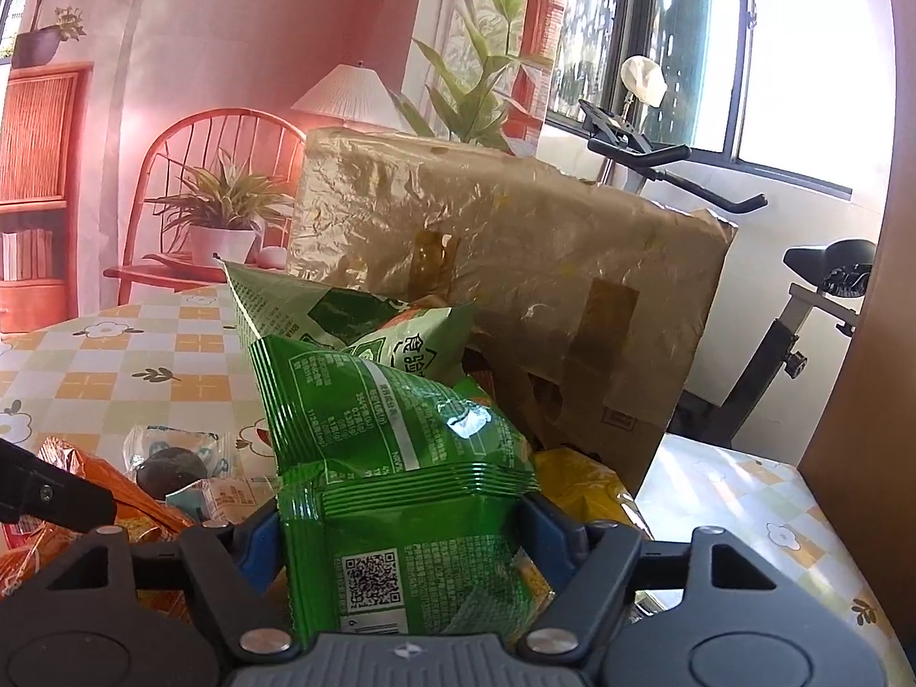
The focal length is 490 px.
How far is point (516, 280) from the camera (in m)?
0.278
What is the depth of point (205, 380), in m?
0.429
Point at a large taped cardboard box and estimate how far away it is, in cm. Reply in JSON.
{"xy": [591, 287], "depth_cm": 25.8}
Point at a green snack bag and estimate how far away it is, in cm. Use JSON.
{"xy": [402, 479], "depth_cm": 11.4}
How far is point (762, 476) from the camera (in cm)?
43.5
